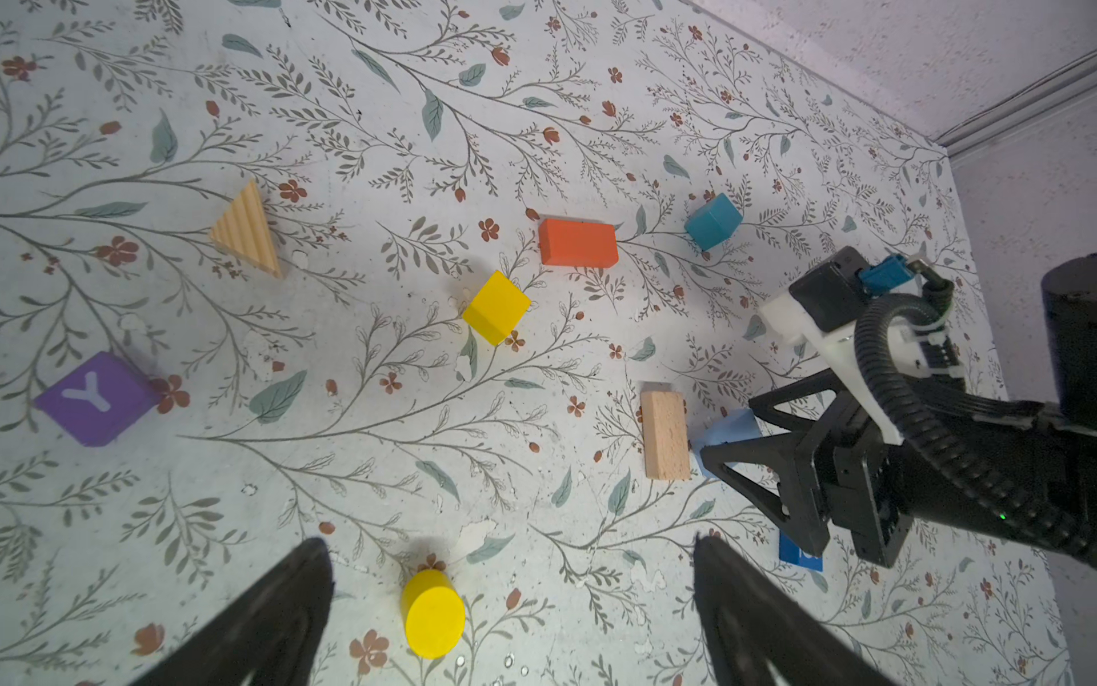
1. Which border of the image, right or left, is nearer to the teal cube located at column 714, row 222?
right
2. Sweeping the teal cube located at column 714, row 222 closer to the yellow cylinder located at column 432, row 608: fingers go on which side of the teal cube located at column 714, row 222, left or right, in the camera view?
right
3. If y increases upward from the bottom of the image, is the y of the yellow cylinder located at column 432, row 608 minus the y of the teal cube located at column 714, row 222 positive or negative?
negative
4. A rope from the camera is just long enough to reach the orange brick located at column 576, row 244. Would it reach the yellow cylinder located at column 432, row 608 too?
yes
